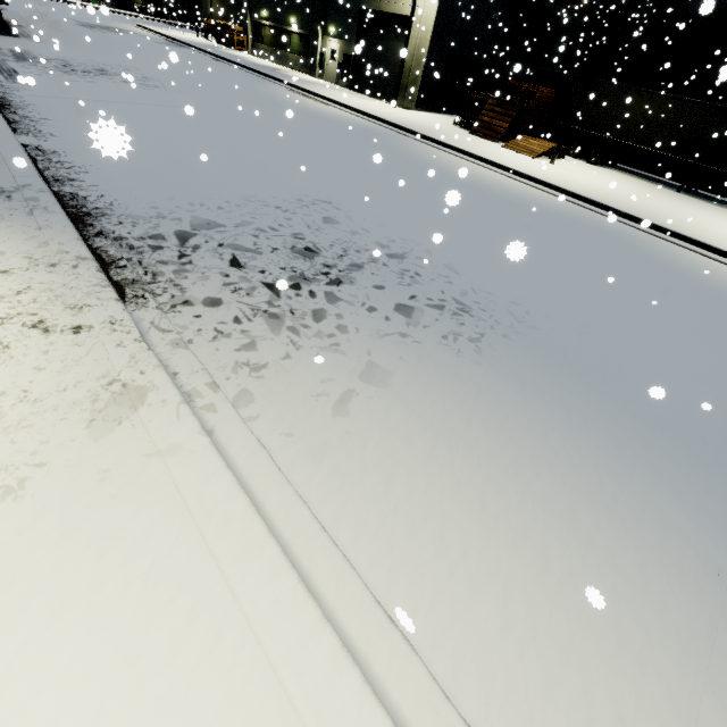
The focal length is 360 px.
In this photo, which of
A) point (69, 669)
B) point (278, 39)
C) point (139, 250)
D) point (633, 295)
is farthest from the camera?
point (278, 39)

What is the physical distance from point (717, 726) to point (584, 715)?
96cm

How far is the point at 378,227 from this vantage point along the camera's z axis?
8039 mm

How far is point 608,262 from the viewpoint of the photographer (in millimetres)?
9125

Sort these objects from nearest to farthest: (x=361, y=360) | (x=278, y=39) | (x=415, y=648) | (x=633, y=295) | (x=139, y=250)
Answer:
(x=415, y=648) < (x=361, y=360) < (x=139, y=250) < (x=633, y=295) < (x=278, y=39)

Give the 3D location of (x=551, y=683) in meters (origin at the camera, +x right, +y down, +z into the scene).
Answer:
(1.26, 2.14, 2.44)

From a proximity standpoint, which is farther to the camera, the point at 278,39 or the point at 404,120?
the point at 278,39

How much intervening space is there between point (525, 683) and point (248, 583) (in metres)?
1.95

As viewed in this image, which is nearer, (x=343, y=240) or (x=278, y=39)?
(x=343, y=240)

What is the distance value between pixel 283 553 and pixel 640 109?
2950cm

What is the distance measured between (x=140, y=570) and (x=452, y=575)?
7.20 ft

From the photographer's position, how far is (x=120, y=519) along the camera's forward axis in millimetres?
2457

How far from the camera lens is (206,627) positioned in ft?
6.93

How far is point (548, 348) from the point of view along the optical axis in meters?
5.59

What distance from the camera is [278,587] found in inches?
90.2

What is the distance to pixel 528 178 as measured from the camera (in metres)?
14.6

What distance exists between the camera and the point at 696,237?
11594 mm

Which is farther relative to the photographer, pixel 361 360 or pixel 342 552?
pixel 361 360

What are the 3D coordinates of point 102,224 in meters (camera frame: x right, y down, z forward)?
(-4.25, -2.27, 5.92)

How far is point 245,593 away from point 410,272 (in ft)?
18.5

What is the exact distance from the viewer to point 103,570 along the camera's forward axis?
2.23 m

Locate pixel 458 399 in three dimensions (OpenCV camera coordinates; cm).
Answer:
(114, 43, 436)

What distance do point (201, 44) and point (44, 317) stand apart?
40.8 metres
